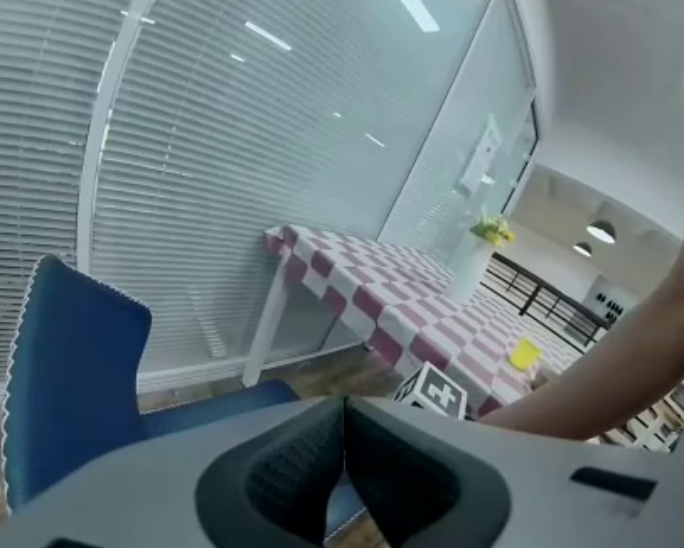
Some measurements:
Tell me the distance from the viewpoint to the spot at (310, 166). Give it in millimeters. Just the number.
814

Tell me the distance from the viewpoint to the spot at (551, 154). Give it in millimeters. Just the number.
2307

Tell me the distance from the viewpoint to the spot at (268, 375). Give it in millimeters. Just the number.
1253

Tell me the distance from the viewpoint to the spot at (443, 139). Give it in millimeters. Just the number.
1177

